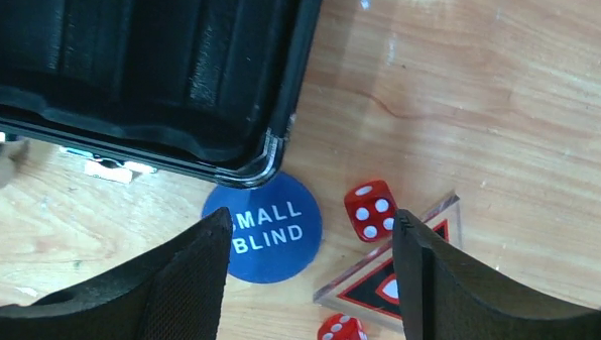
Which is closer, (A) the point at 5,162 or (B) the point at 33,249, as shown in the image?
(A) the point at 5,162

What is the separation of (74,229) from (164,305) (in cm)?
11.2

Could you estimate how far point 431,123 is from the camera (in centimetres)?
16.0

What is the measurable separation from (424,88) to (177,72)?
8.7cm

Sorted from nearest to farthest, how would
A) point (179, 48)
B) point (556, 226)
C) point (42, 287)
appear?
point (179, 48), point (556, 226), point (42, 287)

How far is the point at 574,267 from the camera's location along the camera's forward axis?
17.2 cm

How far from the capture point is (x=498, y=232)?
170 mm

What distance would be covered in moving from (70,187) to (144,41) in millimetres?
72

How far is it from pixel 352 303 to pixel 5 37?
0.501 feet

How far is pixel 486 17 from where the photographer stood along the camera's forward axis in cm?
14.9

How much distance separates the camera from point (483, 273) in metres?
0.088

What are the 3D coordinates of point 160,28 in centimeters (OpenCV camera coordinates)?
(-4.4, -4.5, 14.1)

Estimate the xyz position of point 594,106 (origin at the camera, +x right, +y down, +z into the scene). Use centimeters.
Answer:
(11.1, -2.4, 15.5)

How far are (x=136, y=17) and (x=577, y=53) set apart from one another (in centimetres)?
15.2

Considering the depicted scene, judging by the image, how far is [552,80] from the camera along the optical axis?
0.153 meters

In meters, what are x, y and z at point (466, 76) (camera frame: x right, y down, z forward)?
(0.061, -0.035, 0.155)

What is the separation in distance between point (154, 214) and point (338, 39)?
0.323 feet

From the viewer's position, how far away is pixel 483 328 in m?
0.060

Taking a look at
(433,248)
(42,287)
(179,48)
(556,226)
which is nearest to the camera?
(433,248)

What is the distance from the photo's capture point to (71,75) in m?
0.142

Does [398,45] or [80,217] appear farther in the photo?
[80,217]

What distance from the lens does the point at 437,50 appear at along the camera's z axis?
153 millimetres

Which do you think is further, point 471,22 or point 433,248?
point 471,22
